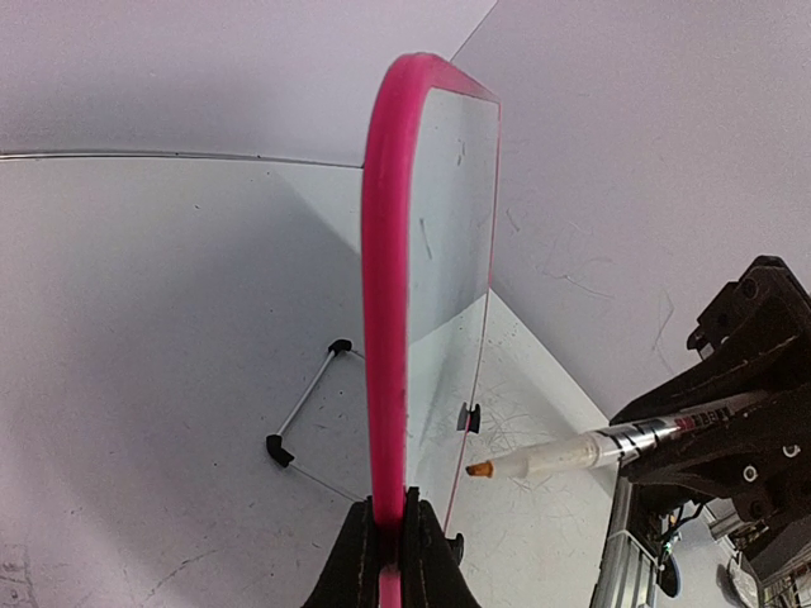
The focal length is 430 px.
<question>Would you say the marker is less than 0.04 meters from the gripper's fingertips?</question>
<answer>Nope.</answer>
